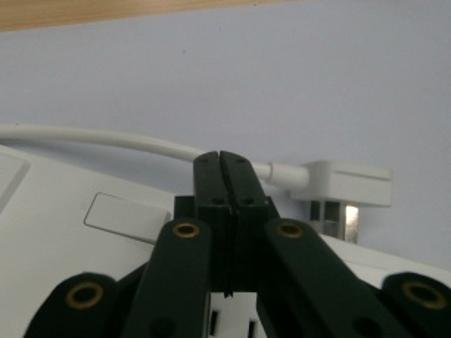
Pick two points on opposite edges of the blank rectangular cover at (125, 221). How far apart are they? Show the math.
Real span ~ 1.3 cm
Endpoints: (122, 235), (132, 201)
Span in pixels = sqrt((132 - 122)**2 + (235 - 201)**2) = 35 px
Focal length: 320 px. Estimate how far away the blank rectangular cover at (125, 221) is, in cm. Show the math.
Depth = focal length * real span / span in pixels = 320 * 1.3 / 35 = 11.9 cm
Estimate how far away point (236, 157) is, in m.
0.099
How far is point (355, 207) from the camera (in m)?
0.147
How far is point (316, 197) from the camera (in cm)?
13.7
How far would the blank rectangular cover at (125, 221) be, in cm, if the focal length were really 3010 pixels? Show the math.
Depth = focal length * real span / span in pixels = 3010 * 1.3 / 35 = 111.8 cm
